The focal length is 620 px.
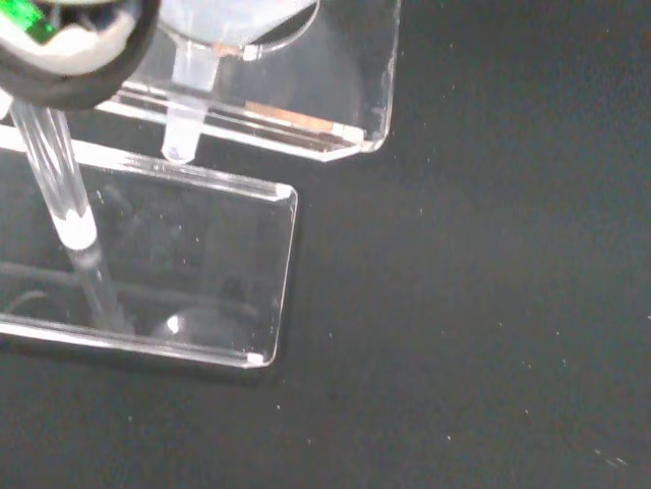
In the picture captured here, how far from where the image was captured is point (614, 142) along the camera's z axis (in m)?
0.401

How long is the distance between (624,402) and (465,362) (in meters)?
0.088

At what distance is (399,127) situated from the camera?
370 millimetres

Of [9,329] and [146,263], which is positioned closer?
[9,329]

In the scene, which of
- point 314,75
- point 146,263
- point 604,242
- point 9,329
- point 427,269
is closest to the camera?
point 314,75

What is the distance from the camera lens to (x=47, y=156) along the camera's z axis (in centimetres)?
22.7

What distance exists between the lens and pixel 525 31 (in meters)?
0.424

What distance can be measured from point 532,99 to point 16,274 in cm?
31.5

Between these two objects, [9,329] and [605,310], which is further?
[605,310]

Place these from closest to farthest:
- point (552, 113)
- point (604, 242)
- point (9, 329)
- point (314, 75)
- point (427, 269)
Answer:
point (314, 75) → point (9, 329) → point (427, 269) → point (604, 242) → point (552, 113)

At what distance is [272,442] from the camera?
28.3 cm

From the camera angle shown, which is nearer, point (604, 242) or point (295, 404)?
point (295, 404)

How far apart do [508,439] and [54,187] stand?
0.775ft

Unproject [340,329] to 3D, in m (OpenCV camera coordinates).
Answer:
(0.006, 0.042, 0.311)

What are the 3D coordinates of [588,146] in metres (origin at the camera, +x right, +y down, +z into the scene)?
(0.164, -0.063, 0.395)

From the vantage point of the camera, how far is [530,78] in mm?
407

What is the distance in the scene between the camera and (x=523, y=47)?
0.417m

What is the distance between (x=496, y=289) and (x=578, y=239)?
6.5 centimetres

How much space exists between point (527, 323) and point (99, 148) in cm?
24.3

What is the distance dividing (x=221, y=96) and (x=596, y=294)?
0.281 m

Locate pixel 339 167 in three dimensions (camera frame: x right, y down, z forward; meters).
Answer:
(0.006, -0.044, 0.350)

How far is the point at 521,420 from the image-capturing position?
12.31 inches

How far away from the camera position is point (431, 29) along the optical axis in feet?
1.335
